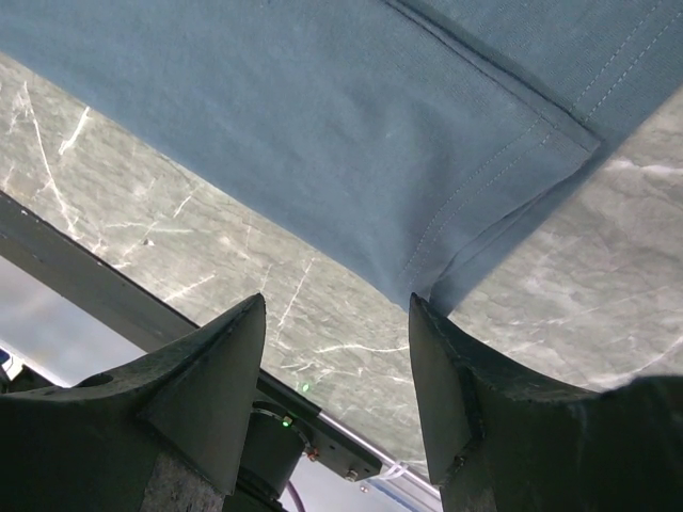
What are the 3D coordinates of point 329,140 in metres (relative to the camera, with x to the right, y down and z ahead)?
(-0.009, -0.052, 0.190)

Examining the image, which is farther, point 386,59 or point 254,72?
point 254,72

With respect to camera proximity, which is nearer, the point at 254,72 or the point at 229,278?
the point at 254,72

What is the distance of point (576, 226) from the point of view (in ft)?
0.56

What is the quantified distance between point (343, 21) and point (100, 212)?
0.25 meters

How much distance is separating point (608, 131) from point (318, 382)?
0.27 m

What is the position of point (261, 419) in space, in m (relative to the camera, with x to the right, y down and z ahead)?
(-0.079, 0.149, 0.375)

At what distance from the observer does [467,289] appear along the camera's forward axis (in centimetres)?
21.4

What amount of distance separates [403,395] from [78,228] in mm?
294

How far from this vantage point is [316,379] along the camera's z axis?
342 mm

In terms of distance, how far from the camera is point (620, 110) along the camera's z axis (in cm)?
13.7

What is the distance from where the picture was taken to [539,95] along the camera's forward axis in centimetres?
14.4

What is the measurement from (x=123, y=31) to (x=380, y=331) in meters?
0.21

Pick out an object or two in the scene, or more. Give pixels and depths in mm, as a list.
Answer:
- shirt (320, 107): 181 mm

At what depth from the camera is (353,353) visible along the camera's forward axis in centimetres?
29.4

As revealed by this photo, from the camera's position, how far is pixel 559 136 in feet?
0.49

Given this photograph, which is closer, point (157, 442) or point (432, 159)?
point (157, 442)

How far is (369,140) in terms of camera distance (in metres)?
0.18
